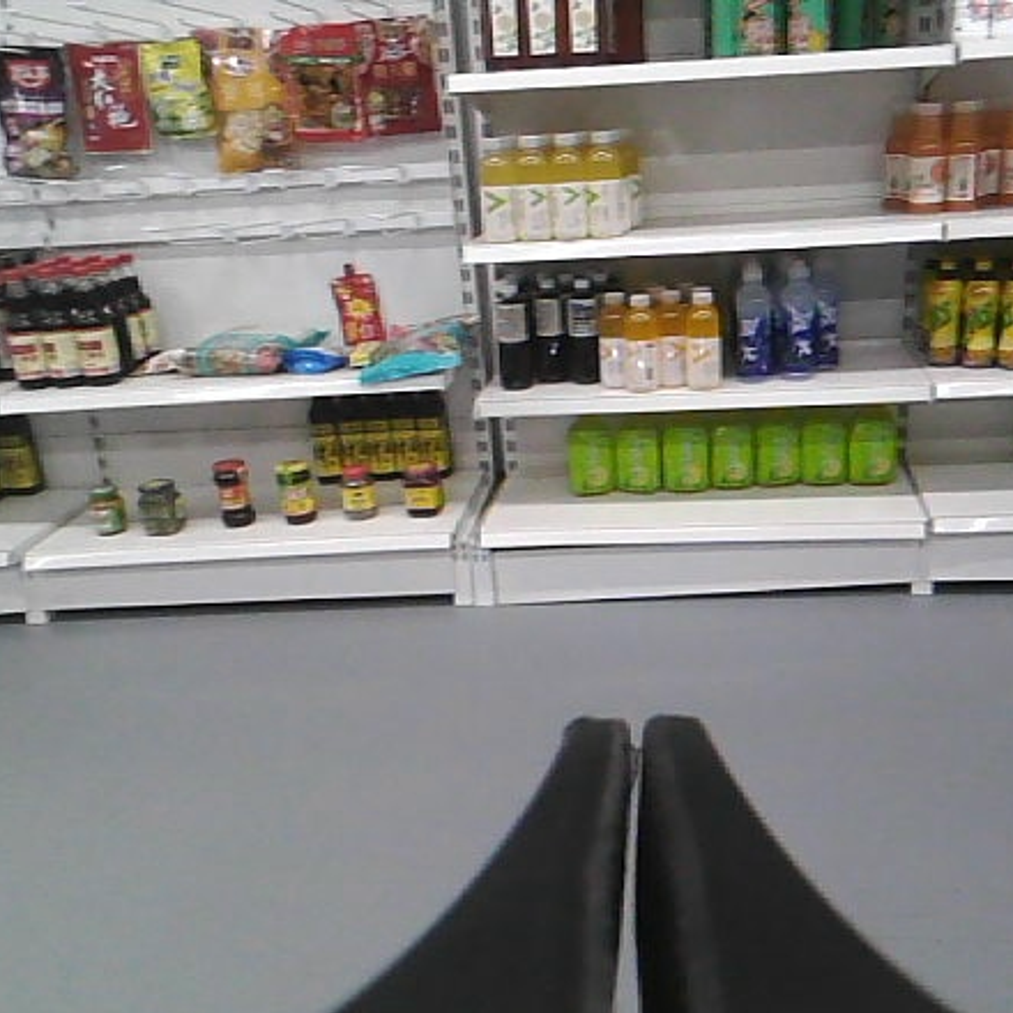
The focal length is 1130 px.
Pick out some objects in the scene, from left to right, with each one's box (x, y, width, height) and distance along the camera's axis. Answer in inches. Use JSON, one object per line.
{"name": "white shelf", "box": [25, 474, 454, 102], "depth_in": 92.4}
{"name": "red snack bag", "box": [67, 44, 87, 110], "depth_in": 88.6}
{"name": "small jar", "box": [90, 481, 37, 55], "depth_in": 81.1}
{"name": "small jar", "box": [138, 479, 48, 57], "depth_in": 93.6}
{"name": "small jar", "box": [212, 458, 44, 69], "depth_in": 93.0}
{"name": "small jar", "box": [276, 460, 42, 65], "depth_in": 93.0}
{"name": "small jar", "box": [341, 465, 37, 55], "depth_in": 92.0}
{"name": "small jar", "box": [403, 463, 41, 55], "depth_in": 91.0}
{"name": "white shelf", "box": [474, 341, 458, 78], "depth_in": 86.6}
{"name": "white shelf", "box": [479, 474, 447, 76], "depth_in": 91.1}
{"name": "orange juice bottle", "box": [907, 104, 42, 110], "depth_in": 79.7}

